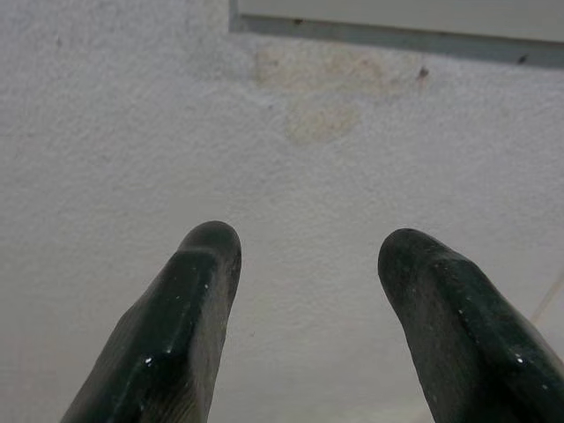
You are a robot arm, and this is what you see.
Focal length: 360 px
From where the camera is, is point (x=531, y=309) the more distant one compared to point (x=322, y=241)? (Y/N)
Y
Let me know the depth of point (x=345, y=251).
Maybe 20.8cm.
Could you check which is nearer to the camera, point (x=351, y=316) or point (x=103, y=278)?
That's point (x=103, y=278).
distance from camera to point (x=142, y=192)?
Looks like 16.3cm.
